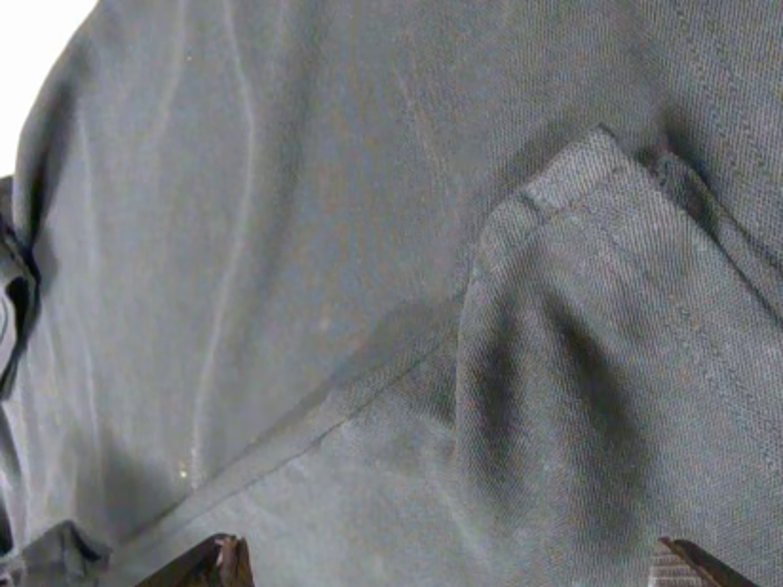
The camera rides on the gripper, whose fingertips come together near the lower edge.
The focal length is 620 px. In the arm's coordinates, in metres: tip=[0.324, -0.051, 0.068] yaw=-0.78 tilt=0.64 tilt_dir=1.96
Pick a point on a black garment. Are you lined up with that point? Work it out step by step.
Black garment: at (449, 392)
Going straight down, the gripper lands at: (627, 427)
Error right in the image ~ -0.057 m
Error up in the image ~ 0.000 m
Image right, in the arm's axes = (cos(yaw), sin(yaw)) = (cos(-0.78), sin(-0.78)) = (0.711, -0.703)
Image up, in the arm's axes = (-sin(yaw), cos(yaw)) = (0.703, 0.711)
Move = error right * image right + error up * image up = -0.057 * (0.711, -0.703) + 0.000 * (0.703, 0.711) = (-0.041, 0.040) m
Target = tip + move = (0.324, -0.051) + (-0.041, 0.040) = (0.283, -0.011) m
Distance to move = sqrt((-0.041)**2 + 0.040**2) = 0.057 m
Lined up (within 0.02 m)? 0.057 >= 0.02, so no
